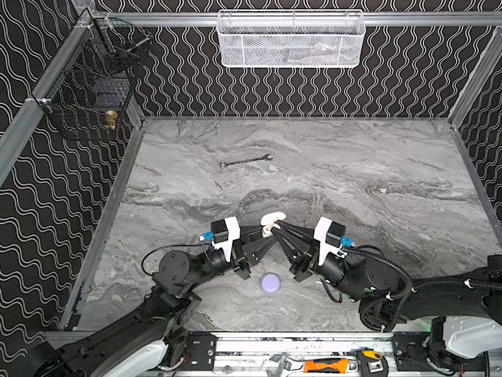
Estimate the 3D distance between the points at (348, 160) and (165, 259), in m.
0.701
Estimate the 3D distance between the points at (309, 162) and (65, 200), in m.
0.706
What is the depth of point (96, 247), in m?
0.971
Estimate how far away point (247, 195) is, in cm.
102.7
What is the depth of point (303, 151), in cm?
114.0
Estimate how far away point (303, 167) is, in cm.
110.1
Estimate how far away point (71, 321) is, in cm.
82.2
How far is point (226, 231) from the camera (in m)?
0.578
